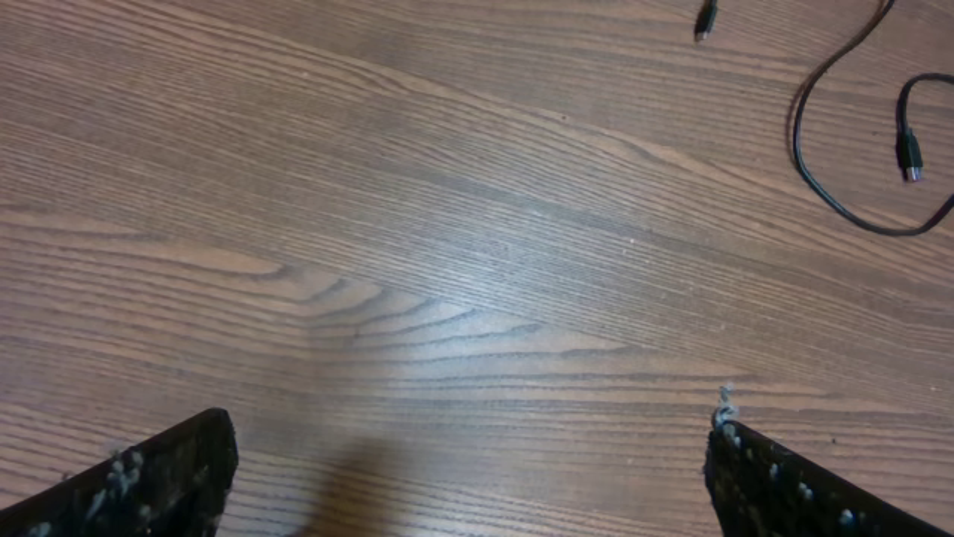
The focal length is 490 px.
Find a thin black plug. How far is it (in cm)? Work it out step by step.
Position in the image: (910, 149)
Edge pixels: (904, 131), (914, 181)
Size in the image = √((914 − 904)² + (181 − 131)²) = 51 px
Real size ≈ 4.6 cm
Depth = focal length × real size ÷ size in the image = 490 × 4.6 ÷ 51 = 44.2 cm
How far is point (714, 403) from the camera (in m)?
0.366
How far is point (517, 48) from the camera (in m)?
0.381
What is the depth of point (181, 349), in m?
0.310
